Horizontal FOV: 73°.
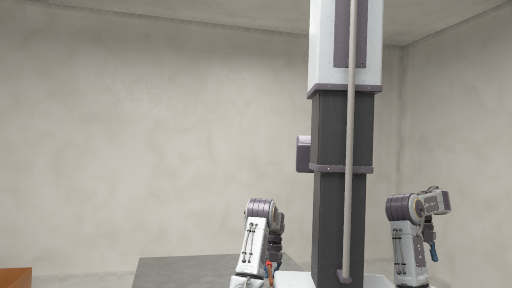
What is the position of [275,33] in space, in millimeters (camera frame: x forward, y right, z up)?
(4711, 264, 1498)

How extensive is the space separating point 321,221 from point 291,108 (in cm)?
402.2

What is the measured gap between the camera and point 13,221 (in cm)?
394.0

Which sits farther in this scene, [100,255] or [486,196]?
[100,255]

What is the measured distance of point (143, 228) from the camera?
4.28m

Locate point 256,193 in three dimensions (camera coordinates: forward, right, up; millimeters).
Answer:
(4633, 7, -660)

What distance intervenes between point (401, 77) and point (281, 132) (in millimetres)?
2061

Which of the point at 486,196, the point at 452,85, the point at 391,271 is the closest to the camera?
the point at 486,196

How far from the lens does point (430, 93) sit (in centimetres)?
461.0

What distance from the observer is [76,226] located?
4098mm

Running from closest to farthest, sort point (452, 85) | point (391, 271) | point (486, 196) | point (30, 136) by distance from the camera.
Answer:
point (486, 196) < point (30, 136) < point (452, 85) < point (391, 271)

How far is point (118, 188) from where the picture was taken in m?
4.21

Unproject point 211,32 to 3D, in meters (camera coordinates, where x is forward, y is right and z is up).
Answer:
(4.500, -0.576, 1.444)

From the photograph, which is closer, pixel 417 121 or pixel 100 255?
pixel 100 255

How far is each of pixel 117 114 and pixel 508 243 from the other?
4487mm

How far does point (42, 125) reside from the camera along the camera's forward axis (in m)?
4.02

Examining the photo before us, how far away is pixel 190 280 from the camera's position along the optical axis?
191.4 cm

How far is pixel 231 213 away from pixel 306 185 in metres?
1.10

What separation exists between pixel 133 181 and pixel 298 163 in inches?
142.80

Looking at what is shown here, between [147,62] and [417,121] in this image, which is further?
[417,121]

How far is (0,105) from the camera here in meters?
3.92

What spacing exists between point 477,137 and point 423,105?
38.55 inches

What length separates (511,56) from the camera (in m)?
3.53
